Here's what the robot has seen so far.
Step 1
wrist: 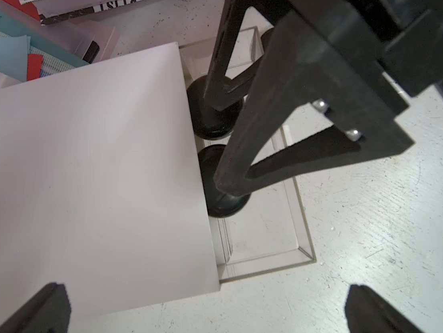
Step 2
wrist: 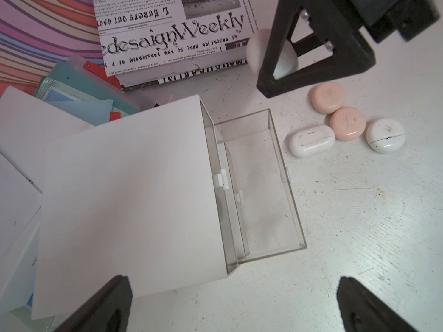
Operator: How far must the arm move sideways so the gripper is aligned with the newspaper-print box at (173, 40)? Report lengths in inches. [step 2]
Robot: 4.4 inches left or so.
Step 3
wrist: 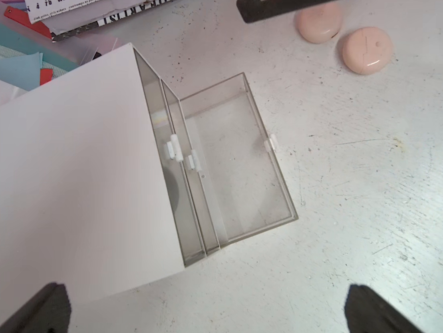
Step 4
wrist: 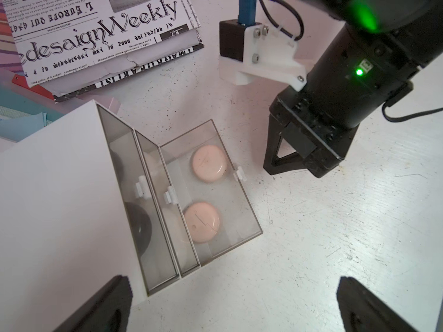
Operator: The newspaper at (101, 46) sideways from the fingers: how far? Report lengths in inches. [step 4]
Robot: Estimate: 8.1 inches left.
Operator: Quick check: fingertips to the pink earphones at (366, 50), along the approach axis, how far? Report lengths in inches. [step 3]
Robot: 9.4 inches more.
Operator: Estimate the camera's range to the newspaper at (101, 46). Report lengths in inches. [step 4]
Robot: About 11.4 inches.
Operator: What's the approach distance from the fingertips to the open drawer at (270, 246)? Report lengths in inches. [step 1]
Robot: That'd be 6.1 inches.
